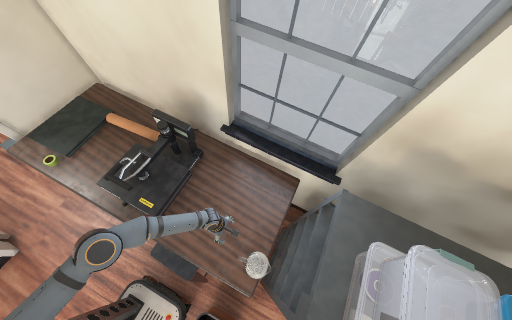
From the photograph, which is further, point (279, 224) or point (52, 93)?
point (52, 93)

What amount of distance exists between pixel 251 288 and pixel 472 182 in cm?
108.8

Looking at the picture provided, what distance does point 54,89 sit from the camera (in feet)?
4.459

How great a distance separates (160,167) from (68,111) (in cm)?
94.2

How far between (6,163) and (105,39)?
1996 mm

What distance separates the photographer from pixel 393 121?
2.380 feet

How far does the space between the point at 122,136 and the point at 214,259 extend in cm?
106.0

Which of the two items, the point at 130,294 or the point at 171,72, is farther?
the point at 130,294

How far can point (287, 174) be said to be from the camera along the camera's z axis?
1.308 meters

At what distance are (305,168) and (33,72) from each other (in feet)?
6.063

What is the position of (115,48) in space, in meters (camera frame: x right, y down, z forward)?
(-0.839, -0.666, 1.132)

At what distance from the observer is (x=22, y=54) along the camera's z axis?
1.148m

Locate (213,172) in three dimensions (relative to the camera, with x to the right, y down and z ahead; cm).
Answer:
(-28.6, 8.4, 127.5)

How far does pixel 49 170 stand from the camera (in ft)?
3.935

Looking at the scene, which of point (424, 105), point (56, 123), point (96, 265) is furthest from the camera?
point (56, 123)

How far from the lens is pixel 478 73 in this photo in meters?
0.487

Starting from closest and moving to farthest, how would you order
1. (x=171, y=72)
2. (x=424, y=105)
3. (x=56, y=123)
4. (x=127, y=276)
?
(x=424, y=105) < (x=171, y=72) < (x=56, y=123) < (x=127, y=276)

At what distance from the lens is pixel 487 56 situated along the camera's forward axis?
0.455 m

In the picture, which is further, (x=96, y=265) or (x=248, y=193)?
(x=248, y=193)

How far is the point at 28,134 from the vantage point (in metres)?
1.301

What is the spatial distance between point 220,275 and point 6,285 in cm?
187.7

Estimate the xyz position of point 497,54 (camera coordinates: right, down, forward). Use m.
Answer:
(0.567, -0.248, 0.445)

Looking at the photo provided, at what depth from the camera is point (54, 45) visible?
1259mm
